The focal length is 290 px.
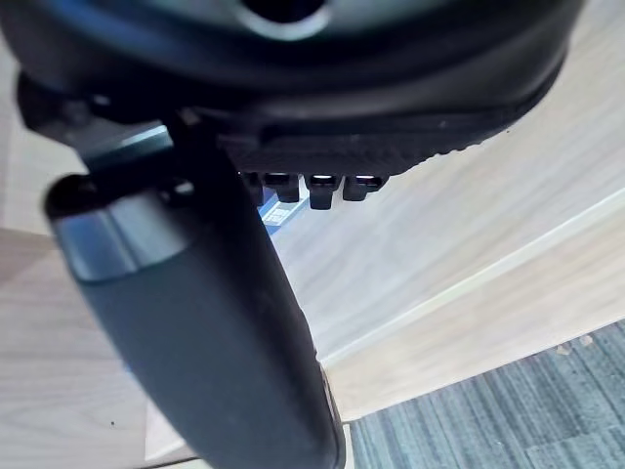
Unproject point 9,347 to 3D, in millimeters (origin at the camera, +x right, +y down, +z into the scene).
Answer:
(-410, 147, 382)

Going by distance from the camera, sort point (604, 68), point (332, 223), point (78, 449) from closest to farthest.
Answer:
1. point (604, 68)
2. point (332, 223)
3. point (78, 449)

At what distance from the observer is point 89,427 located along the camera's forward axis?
391 millimetres

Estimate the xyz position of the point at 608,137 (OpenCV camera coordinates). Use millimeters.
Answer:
(105, -36, 106)

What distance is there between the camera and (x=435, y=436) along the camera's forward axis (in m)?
0.604

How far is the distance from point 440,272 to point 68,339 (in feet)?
1.713

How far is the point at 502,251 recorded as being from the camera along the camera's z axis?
0.428 feet

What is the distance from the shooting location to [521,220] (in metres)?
0.126

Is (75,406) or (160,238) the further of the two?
(75,406)

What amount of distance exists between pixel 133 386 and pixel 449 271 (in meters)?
0.498

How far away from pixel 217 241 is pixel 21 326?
0.541 metres

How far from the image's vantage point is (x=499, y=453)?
0.503m

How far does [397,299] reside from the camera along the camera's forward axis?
0.167m

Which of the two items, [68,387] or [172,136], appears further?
[68,387]

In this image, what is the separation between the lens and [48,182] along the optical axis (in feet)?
1.375

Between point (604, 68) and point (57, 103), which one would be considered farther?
point (604, 68)

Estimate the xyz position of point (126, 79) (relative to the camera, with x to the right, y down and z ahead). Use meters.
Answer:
(-0.028, -0.023, 0.044)

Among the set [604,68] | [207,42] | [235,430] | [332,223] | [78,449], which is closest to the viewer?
[207,42]

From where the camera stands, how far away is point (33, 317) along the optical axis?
0.415 m

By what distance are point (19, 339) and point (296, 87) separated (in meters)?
0.553

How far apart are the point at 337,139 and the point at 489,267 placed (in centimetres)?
10.9

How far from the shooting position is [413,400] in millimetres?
658

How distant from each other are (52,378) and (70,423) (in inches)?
2.54
